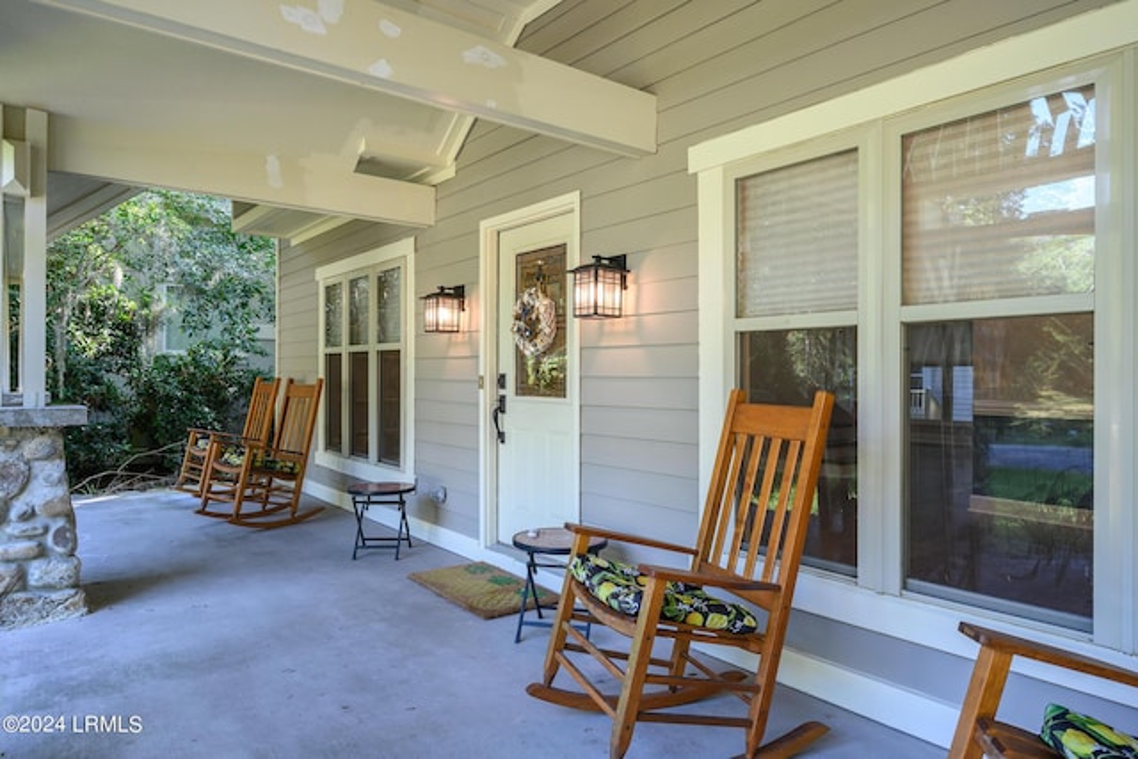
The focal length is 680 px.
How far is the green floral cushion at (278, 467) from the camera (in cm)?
556.2
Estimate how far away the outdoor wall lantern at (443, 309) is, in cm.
445.3
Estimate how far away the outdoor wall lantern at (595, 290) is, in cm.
317.8
